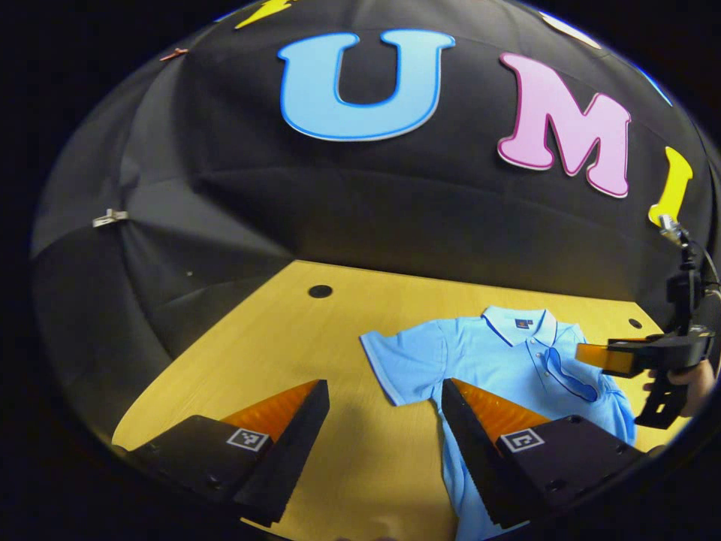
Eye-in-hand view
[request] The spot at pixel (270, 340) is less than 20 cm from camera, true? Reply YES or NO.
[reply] NO
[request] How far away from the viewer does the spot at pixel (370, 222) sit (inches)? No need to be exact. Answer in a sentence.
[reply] The spot at pixel (370, 222) is at a depth of 19 in.
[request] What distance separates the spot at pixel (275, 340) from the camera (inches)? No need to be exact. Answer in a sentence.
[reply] The distance from the camera to the spot at pixel (275, 340) is 14 in.
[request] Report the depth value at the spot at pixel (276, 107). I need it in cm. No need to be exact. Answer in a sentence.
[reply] The distance between the lens and the spot at pixel (276, 107) is 33 cm.
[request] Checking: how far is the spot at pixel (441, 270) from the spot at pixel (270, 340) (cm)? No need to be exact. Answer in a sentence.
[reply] The 3D distance between the spot at pixel (441, 270) and the spot at pixel (270, 340) comes to 39 cm.
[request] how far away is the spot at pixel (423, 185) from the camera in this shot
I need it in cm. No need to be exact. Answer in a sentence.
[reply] From the viewpoint of this photo, the spot at pixel (423, 185) is 40 cm away.
